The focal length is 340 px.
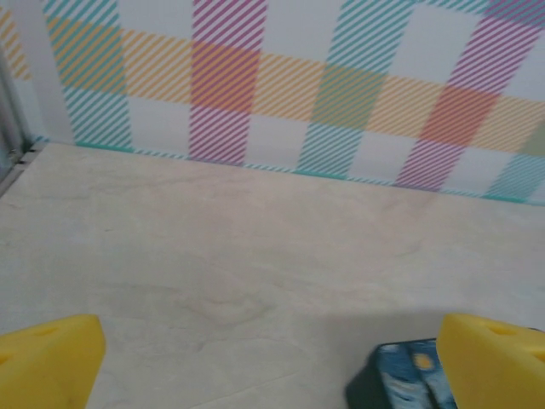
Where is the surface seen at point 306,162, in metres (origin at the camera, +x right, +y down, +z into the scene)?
(0.062, -0.070, 0.542)

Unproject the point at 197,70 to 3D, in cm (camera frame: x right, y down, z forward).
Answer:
(-9.3, -18.0, 44.3)

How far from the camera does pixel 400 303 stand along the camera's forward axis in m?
0.380

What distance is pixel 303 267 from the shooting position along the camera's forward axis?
0.395 metres

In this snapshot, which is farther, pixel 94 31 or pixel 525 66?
pixel 525 66

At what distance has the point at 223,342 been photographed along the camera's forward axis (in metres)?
0.313

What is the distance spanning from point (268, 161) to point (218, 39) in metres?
0.194

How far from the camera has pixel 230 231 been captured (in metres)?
0.418

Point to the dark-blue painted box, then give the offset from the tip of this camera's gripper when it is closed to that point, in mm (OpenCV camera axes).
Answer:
(398,380), offset (92, 90, 144)

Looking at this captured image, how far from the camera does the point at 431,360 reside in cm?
25.2

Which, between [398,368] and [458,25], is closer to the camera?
[398,368]

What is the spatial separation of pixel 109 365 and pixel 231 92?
0.354 m

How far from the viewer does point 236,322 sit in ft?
1.082

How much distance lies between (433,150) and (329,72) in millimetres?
222

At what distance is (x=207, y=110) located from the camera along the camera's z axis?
0.479 metres

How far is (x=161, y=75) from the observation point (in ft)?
1.463

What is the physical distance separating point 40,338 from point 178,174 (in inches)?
16.60

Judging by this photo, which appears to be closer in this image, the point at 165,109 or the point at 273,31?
the point at 273,31
